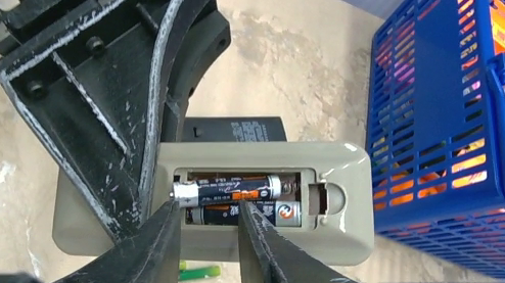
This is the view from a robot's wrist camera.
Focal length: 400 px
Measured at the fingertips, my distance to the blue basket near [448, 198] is 12.2 in.
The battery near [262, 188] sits 0.9 in from the gripper's fingertips.
